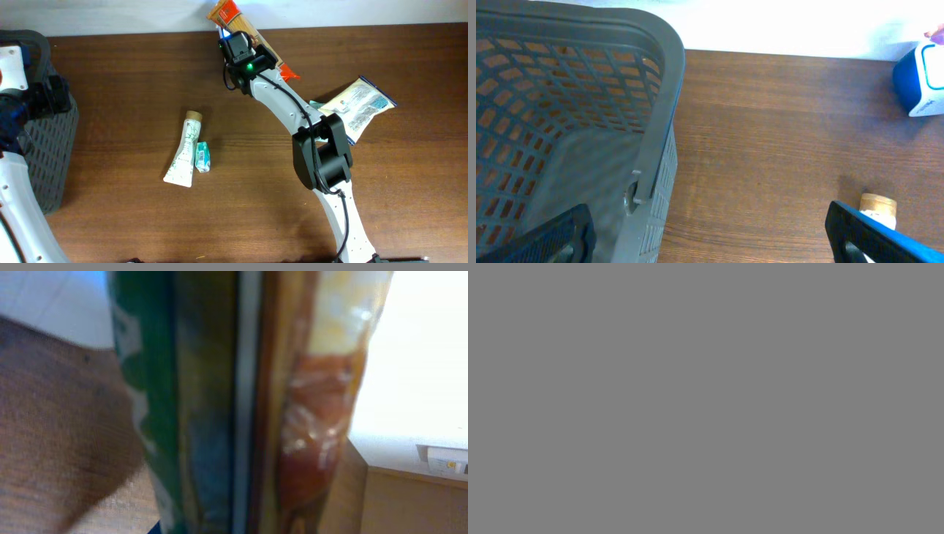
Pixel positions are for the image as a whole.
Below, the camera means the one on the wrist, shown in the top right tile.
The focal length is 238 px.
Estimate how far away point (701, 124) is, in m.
0.490
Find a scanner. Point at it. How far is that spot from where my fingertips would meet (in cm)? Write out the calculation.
Where the fingertips would meet: at (708, 216), depth ≈ 9.5 cm
Scanner: at (922, 83), depth ≈ 43.3 cm
Ahead = object depth − fingertip depth = 43.3 − 9.5 = 33.8 cm
Right of the fingertips ≈ 39.1 cm
Down from the fingertips ≈ -12.3 cm
Total distance = √(ahead² + right² + down²) = √(33.8² + 39.1² + (-12.3)²) = 53.1 cm
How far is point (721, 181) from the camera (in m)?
0.439
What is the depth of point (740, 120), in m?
0.490
